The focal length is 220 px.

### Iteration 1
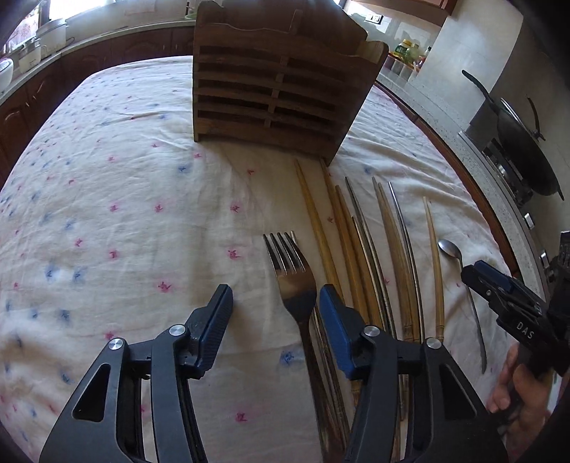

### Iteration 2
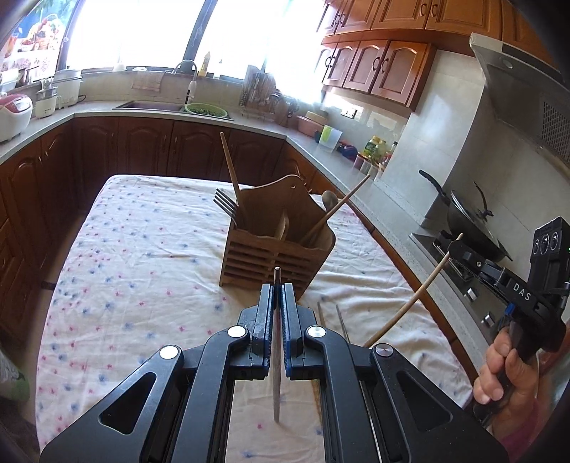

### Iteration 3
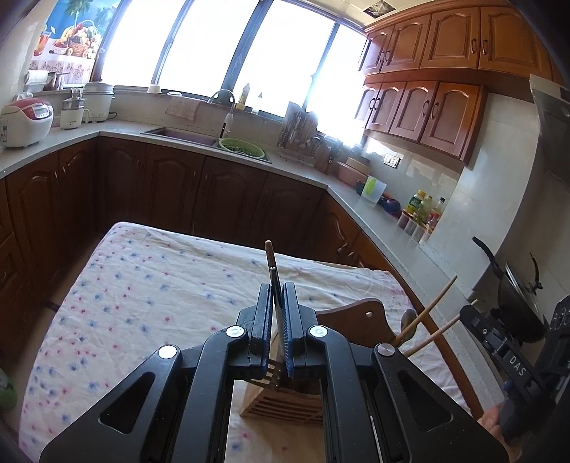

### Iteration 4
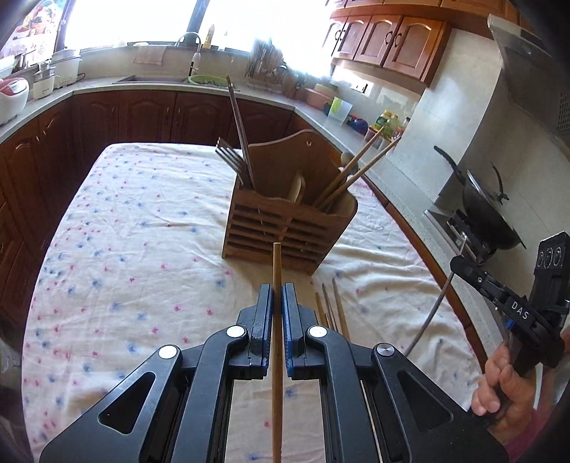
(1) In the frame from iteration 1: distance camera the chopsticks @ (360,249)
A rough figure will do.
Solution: 6 in
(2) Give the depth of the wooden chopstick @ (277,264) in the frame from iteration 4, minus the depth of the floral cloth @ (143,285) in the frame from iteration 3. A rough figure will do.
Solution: -7 in
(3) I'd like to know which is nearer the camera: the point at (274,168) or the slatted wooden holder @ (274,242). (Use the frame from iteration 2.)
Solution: the slatted wooden holder @ (274,242)
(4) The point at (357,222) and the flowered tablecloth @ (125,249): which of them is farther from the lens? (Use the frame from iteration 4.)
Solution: the point at (357,222)
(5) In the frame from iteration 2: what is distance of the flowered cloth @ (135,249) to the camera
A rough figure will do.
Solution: 13 in
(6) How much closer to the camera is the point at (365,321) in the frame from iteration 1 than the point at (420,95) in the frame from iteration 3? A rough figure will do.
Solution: 29 in
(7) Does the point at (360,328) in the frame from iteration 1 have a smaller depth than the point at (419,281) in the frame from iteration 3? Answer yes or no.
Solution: yes
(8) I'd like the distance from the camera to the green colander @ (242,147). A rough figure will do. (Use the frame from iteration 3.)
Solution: 52 in
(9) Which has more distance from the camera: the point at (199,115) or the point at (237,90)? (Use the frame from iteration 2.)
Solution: the point at (237,90)
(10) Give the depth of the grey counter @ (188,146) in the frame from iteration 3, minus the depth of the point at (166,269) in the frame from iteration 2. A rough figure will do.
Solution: 28 in
